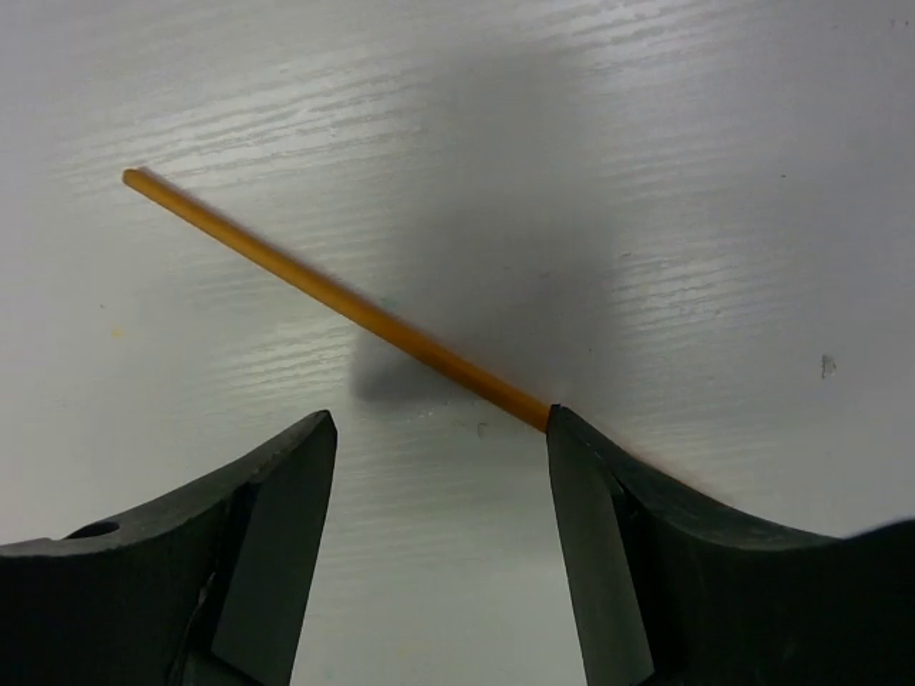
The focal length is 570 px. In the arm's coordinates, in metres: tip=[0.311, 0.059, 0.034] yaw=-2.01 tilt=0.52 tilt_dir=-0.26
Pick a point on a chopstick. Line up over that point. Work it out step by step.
Chopstick: at (336, 296)
Going straight down, the gripper lands at: (446, 399)
Error right in the image ≈ -0.028 m
Error up in the image ≈ 0.031 m
Image right, in the arm's axes = (cos(yaw), sin(yaw)) = (cos(-2.01), sin(-2.01)) = (-0.425, -0.905)
Image up, in the arm's axes = (-sin(yaw), cos(yaw)) = (0.905, -0.425)
Move = error right × image right + error up × image up = -0.028 × (-0.425, -0.905) + 0.031 × (0.905, -0.425) = (0.040, 0.012) m
New position = tip + move = (0.311, 0.059) + (0.040, 0.012) = (0.351, 0.071) m
Length of the move = √(0.040² + 0.012²) = 0.042 m
Lined up before moving (within 0.02 m)? 0.042 ≥ 0.02, so no
